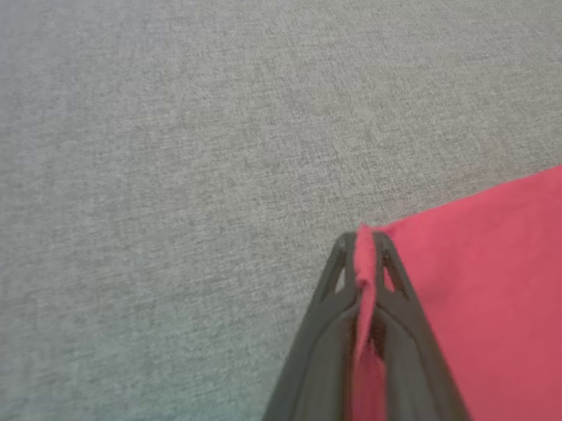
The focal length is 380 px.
Now determine: pixel (253,33) or pixel (144,264), which is farther from the camera?
pixel (253,33)
how far away is pixel (415,320) from the camera in this shot
Use inches.
2.8 inches
From this vantage point, how far off is pixel (306,254)? Use inches.
4.5 inches
How far apart are pixel (262,250) and pixel (253,33) in real space, point to point? Use inches.
4.2 inches
